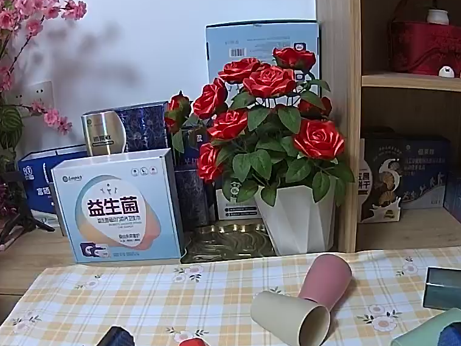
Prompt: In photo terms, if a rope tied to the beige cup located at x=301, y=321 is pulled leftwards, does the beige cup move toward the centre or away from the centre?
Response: toward the centre

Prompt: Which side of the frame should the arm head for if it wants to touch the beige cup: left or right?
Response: right

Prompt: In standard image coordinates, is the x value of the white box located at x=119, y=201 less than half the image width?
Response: yes

